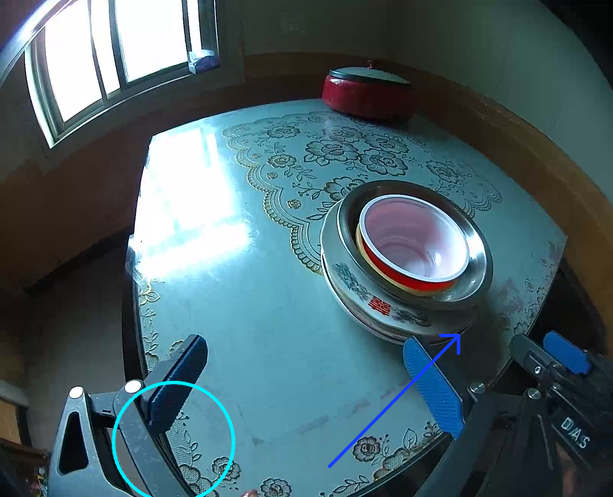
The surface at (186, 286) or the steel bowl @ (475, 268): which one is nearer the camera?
Going with the steel bowl @ (475, 268).
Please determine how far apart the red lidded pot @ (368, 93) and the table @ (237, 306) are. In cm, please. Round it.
68 cm
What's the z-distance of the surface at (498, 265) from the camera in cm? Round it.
It's roughly 29 cm from the lens.
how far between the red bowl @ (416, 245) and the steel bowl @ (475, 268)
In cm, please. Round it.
Roughly 8 cm in a straight line.
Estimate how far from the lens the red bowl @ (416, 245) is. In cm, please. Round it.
Its depth is about 25 cm.
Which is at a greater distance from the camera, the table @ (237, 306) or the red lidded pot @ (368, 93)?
The red lidded pot is the more distant one.
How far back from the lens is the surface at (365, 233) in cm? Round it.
It's roughly 20 cm from the lens.
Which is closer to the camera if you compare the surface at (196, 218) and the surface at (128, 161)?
The surface at (196, 218) is closer.
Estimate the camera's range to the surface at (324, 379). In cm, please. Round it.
Estimated at 21 cm.
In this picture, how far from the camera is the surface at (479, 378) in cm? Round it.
It's about 19 cm away.
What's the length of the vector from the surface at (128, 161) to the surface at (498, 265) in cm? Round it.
About 167 cm.
